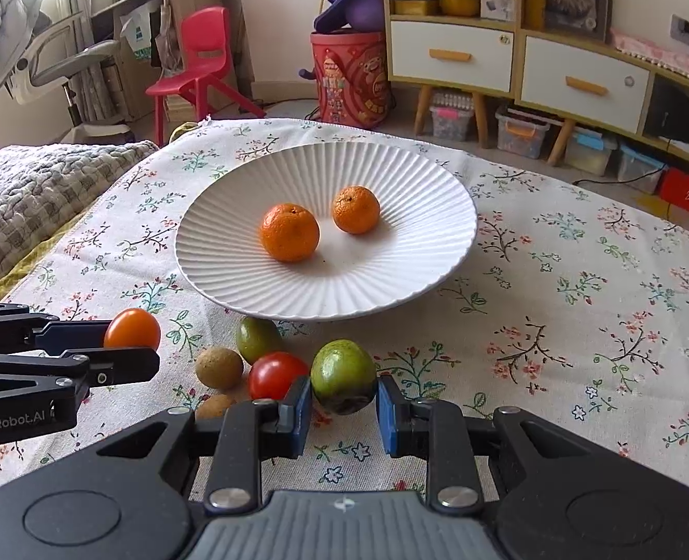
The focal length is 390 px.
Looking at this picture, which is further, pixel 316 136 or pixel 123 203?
pixel 316 136

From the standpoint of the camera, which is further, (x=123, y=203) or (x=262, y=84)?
(x=262, y=84)

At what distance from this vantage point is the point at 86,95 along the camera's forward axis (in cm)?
153.0

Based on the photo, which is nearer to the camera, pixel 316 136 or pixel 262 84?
pixel 316 136

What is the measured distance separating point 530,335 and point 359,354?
141mm

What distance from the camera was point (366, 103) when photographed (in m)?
1.196

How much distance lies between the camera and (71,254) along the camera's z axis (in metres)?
0.316

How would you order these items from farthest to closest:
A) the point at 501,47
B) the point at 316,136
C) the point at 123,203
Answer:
the point at 501,47 > the point at 316,136 > the point at 123,203

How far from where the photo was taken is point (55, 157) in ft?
1.307

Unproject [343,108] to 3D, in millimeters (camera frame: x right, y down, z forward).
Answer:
(-4, -579, 1213)

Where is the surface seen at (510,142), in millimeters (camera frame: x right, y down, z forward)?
(515, -433, 1074)

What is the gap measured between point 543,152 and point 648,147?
1.159 ft

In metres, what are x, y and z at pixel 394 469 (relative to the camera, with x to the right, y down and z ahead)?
(0.024, 0.091, 0.169)

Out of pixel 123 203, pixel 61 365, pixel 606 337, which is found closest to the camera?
pixel 61 365

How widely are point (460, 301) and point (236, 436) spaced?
19.9 centimetres

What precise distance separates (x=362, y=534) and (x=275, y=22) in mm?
1763

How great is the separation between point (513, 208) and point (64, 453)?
399 mm

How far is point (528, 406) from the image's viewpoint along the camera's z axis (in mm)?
190

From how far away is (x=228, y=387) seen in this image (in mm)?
205

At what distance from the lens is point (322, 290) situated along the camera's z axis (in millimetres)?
235

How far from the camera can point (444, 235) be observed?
0.247 meters

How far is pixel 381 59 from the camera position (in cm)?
111.1

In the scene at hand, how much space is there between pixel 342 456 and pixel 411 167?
0.756 ft
